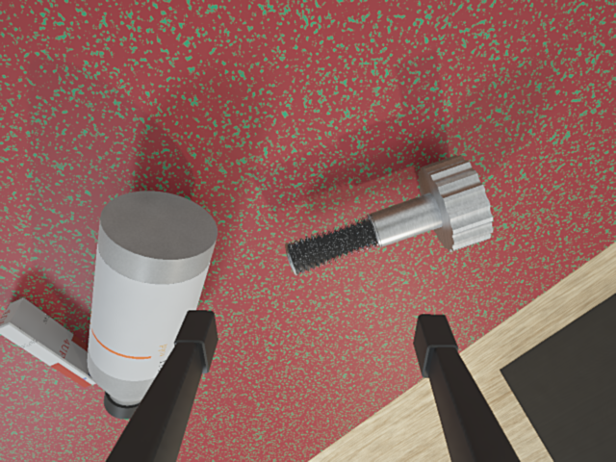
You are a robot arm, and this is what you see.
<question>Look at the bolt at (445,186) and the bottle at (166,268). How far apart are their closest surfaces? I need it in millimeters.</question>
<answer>37</answer>
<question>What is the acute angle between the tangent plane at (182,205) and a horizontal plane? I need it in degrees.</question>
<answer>90</answer>
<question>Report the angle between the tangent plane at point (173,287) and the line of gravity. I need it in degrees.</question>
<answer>65</answer>
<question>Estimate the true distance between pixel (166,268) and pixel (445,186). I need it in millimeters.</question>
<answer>135</answer>
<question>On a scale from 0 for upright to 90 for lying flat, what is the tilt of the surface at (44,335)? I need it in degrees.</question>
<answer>0</answer>
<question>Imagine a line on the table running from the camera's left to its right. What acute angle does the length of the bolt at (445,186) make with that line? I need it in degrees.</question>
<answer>18</answer>
